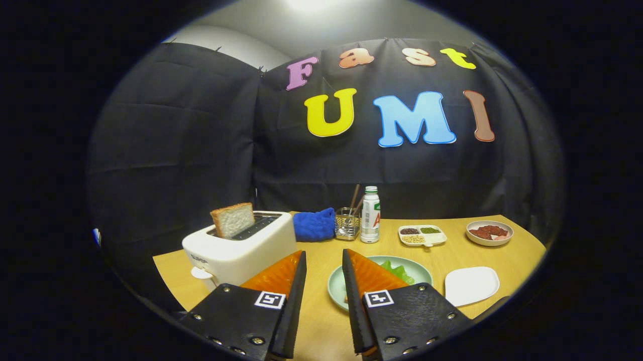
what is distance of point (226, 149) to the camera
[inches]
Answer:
Approximately 32.7 in.
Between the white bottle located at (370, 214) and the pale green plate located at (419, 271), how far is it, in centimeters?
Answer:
Best guess: 24.3 cm.
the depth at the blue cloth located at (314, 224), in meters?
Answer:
Close to 0.535 m.
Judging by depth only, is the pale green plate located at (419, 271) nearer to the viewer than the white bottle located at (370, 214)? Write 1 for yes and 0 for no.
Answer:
1
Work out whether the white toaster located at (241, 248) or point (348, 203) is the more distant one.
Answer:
Point (348, 203).
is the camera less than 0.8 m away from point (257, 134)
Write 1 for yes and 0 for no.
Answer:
0
